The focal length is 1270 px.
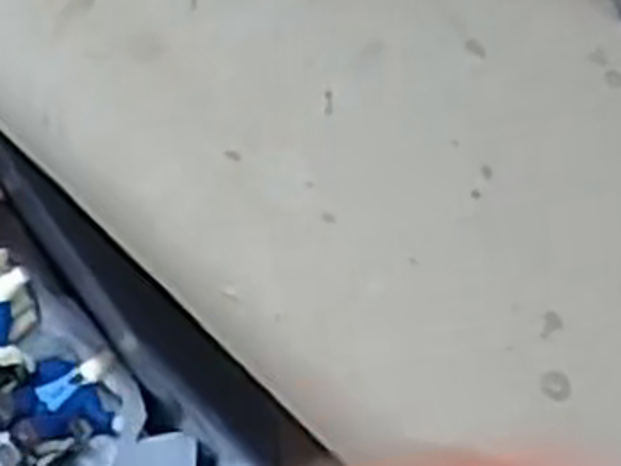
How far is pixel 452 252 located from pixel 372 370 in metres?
0.04

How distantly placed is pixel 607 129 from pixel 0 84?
175 mm

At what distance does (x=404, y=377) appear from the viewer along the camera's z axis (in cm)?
34.1

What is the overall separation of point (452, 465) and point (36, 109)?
5.95 inches

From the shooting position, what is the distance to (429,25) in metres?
0.37

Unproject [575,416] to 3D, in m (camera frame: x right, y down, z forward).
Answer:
(0.069, 0.047, 0.339)

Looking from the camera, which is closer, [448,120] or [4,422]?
[448,120]

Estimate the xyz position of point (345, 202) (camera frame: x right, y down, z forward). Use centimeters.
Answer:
(1.0, -0.9, 35.4)

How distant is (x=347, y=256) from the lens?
1.144 feet

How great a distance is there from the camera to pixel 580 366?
1.126ft

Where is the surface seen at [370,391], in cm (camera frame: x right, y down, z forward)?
(1.6, 4.2, 34.1)

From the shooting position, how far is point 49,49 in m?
0.36

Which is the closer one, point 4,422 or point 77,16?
point 77,16

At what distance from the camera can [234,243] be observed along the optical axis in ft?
1.14

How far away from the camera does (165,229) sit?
35.2 centimetres

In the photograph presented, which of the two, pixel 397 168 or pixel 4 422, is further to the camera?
pixel 4 422

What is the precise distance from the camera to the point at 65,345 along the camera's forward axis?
1.726ft

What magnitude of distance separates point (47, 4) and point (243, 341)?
0.12 m

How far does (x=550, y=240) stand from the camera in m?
0.35

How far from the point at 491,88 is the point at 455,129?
0.056 feet

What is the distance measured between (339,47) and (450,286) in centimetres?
7.7
